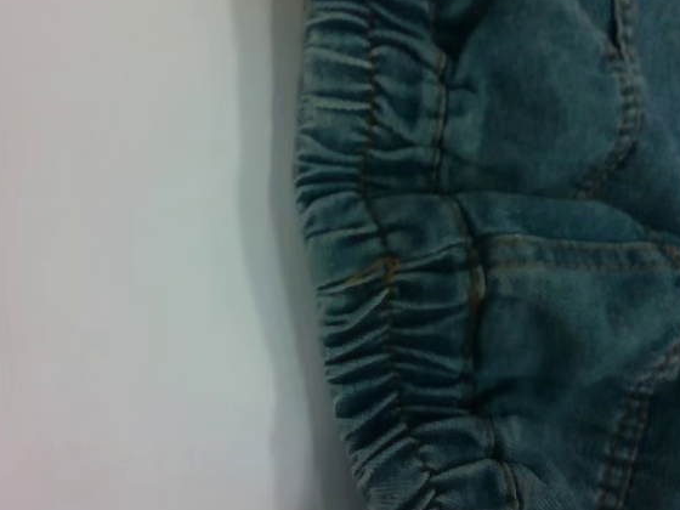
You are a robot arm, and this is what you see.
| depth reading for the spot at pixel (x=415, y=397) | 19.3 centimeters |
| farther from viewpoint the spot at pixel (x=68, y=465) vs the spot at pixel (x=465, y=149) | the spot at pixel (x=465, y=149) |
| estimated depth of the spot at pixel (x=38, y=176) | 15.8 centimeters |
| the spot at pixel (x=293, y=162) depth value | 19.0 centimeters |
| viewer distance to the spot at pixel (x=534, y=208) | 21.6 centimeters |
